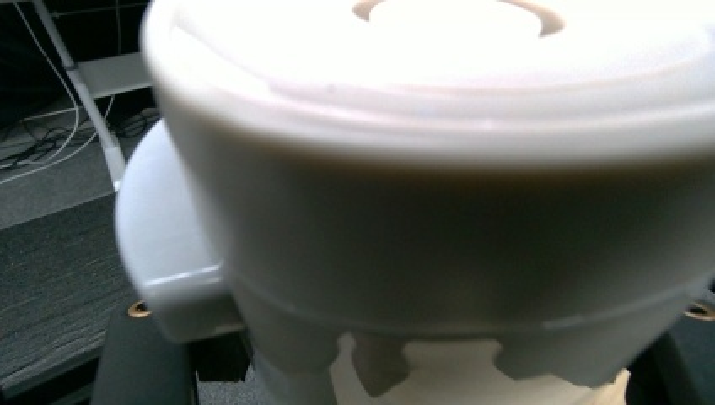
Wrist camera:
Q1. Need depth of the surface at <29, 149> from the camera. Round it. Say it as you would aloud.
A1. one hundred sixty-six centimetres

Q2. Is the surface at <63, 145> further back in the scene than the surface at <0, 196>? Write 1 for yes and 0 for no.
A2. 1

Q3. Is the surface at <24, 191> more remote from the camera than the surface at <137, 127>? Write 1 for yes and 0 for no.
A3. 0

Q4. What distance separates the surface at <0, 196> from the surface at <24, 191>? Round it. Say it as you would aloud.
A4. seven centimetres

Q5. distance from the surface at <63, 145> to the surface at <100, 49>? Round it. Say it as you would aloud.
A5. fifty-six centimetres

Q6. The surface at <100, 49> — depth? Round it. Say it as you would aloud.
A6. one hundred forty-one centimetres

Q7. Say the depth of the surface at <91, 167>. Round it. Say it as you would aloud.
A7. one hundred fifty-eight centimetres

